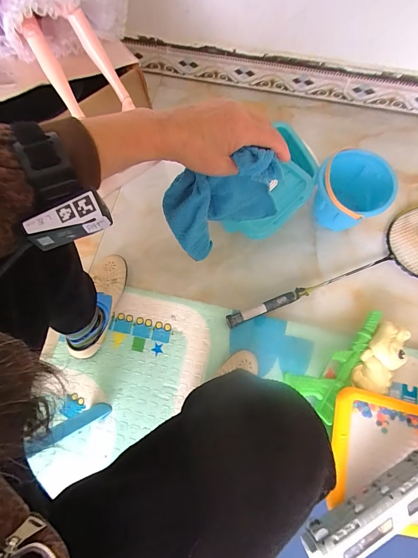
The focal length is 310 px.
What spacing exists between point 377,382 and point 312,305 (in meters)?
0.202

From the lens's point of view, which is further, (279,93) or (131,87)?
(279,93)

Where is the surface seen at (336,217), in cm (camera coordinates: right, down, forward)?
(28.8, -14.0, 71.1)

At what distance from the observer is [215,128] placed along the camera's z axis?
0.294 meters

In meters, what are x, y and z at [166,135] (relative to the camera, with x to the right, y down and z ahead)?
(-0.039, -0.131, 0.287)

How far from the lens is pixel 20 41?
498 mm

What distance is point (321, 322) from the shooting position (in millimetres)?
722

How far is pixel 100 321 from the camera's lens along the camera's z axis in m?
0.627

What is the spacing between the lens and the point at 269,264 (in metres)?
0.772

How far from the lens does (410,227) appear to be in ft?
2.566

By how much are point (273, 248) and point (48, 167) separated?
602 millimetres

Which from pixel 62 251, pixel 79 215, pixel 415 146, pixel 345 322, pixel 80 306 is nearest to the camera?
pixel 79 215

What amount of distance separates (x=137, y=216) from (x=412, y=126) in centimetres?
81.5

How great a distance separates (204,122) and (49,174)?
0.145 meters

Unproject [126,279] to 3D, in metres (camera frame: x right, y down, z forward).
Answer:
(-0.193, 0.002, 0.729)

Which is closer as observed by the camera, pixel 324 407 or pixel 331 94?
pixel 324 407

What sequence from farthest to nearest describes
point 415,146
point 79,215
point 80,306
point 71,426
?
1. point 415,146
2. point 71,426
3. point 80,306
4. point 79,215

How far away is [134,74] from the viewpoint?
1.961 ft

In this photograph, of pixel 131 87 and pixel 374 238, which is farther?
pixel 374 238

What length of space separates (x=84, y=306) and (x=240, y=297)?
0.359 metres

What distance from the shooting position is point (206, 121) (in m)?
0.290

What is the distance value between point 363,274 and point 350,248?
0.071 metres

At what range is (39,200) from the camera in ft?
0.885
